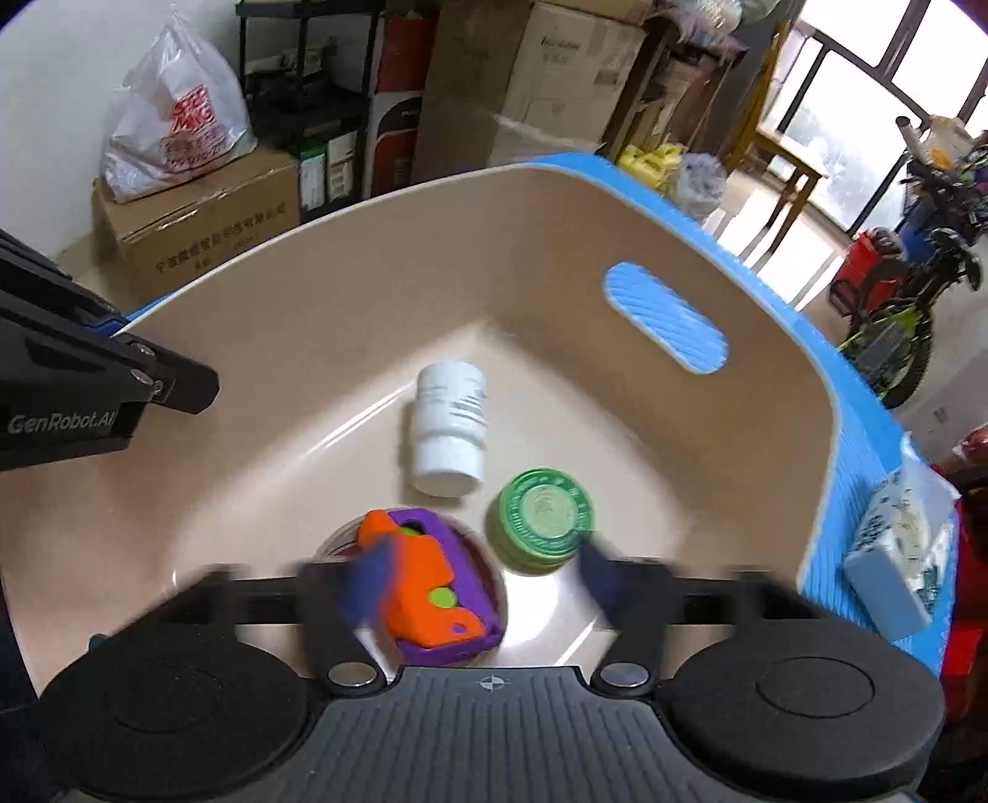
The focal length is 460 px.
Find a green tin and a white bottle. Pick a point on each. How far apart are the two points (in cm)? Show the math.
Green tin: at (544, 516), depth ≈ 21.9 cm
White bottle: at (449, 433), depth ≈ 21.4 cm
Gap in the image plane ≈ 6.0 cm
Depth gap = 21.9 − 21.4 = 0.5 cm
Straight-line distance = √(gap in the image plane² + depth gap²) = √(6.0² + 0.5²) = 6.0 cm
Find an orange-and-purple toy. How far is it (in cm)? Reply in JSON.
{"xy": [433, 587], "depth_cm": 16.5}
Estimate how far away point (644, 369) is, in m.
0.26
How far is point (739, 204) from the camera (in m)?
1.77
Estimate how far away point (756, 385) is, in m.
0.21
